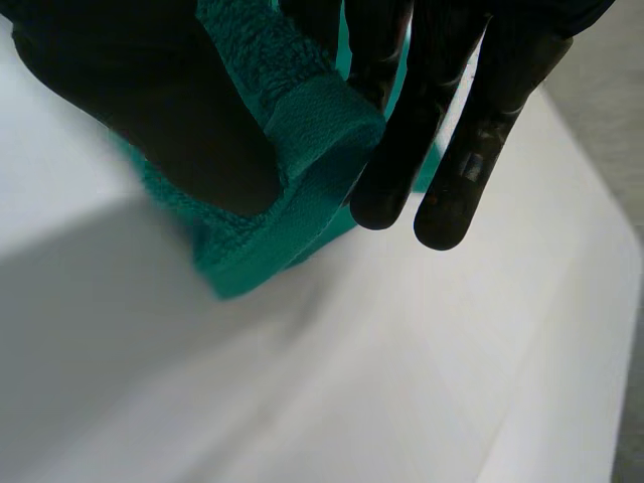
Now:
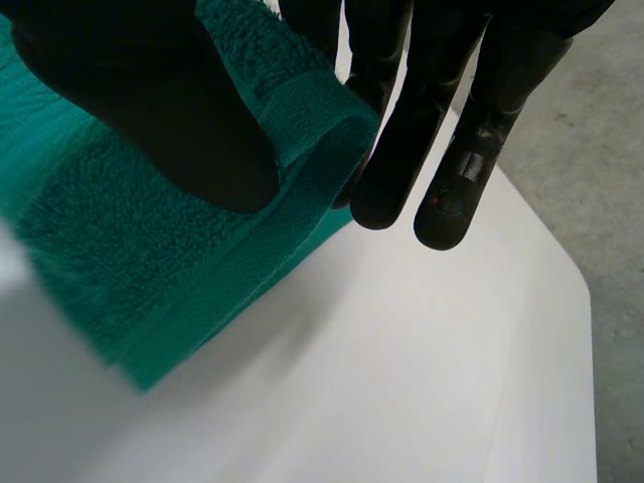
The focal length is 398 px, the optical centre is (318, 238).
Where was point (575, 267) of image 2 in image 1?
[634, 234]
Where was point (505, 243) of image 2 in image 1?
[564, 202]
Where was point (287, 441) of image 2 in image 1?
[368, 324]
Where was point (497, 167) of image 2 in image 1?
[566, 128]
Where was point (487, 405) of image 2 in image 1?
[528, 335]
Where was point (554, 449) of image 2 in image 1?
[584, 383]
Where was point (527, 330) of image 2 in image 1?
[574, 282]
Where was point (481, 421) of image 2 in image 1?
[521, 346]
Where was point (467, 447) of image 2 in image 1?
[506, 362]
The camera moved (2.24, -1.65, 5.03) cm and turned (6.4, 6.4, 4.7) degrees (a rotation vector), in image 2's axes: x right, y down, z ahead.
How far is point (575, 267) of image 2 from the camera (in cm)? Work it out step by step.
In image 1: (634, 234)
Lens distortion: small
With the camera's turn undone = (634, 234) rotated by (-6.4, -6.4, -4.7) degrees = (568, 255)
Disparity in y = 255 - 267 = -12 px
Pixels from centre = 255 - 238 = 17 px
Depth = (focal length × move down - pixels from centre × move ahead) / disparity = (398 × (-1.65) - 17 × 5.03) / (-12) = (-656.7 - 85.51) / (-12) = -742.21 / (-12) = 61.9 cm
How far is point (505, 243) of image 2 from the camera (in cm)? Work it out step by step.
In image 1: (564, 202)
Lens distortion: small
With the camera's turn undone = (564, 202) rotated by (-6.4, -6.4, -4.7) degrees = (503, 230)
Disparity in y = 230 - 243 = -13 px
Pixels from centre = 230 - 238 = -8 px
Depth = (focal length × move down - pixels from centre × move ahead) / disparity = (398 × (-1.65) - (-8) × 5.03) / (-13) = (-656.7 - (-40.24)) / (-13) = -616.46 / (-13) = 47.4 cm
